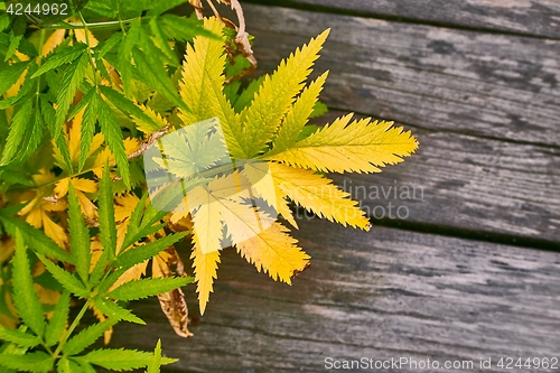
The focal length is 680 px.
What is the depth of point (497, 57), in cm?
72.8
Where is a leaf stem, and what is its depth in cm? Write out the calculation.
Pixel: (72, 327)
Edges: (53, 357), (91, 298)
Span in the image = √((91 − 53)² + (357 − 298)²) = 70 px
Actual span ≈ 5.7 cm
Depth = focal length × actual span / span in the image = 680 × 5.7 / 70 = 55.4 cm
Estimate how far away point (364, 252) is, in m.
0.738
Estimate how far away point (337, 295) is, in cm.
73.7
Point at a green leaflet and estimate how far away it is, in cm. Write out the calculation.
Pixel: (26, 290)
Edges: (16, 232), (36, 334)
Span in the image = √((36 − 16)² + (334 − 232)²) = 104 px
Actual span ≈ 8.3 cm
Depth = focal length × actual span / span in the image = 680 × 8.3 / 104 = 54.3 cm
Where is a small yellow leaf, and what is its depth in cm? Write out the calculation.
Pixel: (318, 195)
Edges: (269, 165), (369, 224)
Span in the image = √((369 − 269)² + (224 − 165)²) = 116 px
Actual span ≈ 8.8 cm
Depth = focal length × actual span / span in the image = 680 × 8.8 / 116 = 51.6 cm
